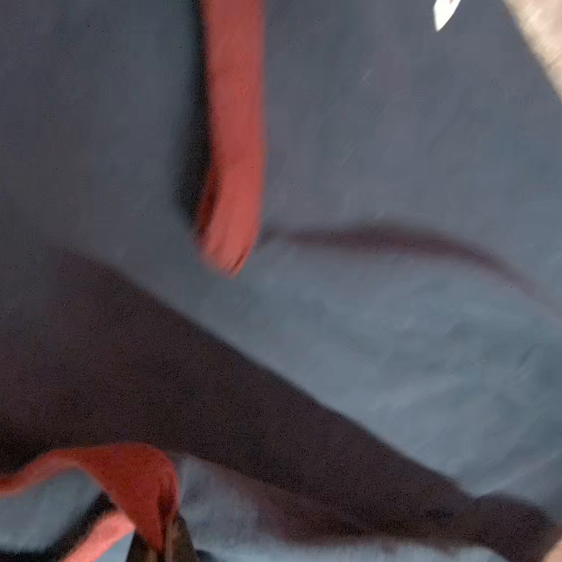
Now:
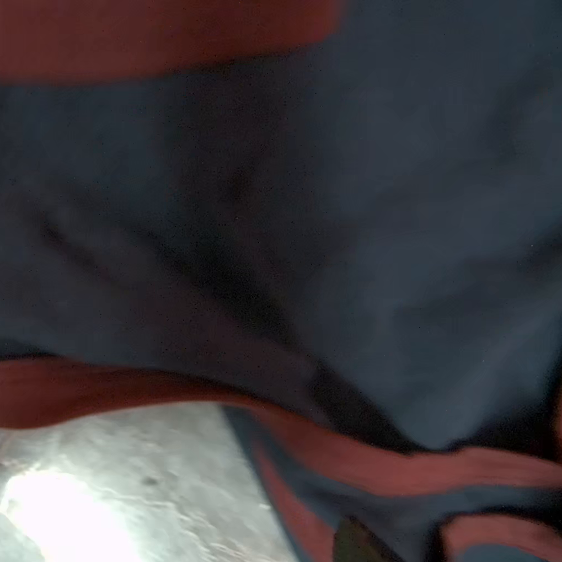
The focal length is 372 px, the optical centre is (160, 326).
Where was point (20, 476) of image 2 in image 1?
out of view
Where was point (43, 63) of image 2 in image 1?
out of view
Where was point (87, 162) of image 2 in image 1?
out of view
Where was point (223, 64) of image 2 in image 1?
out of view
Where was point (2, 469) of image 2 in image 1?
out of view
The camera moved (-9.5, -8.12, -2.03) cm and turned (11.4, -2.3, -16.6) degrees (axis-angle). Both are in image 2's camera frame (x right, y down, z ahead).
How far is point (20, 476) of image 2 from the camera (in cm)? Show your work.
In image 1: out of view, so can't triangulate
Depth by eye: about 12.2 cm
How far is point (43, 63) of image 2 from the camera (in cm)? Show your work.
In image 1: out of view, so can't triangulate
Depth by eye: about 10.5 cm
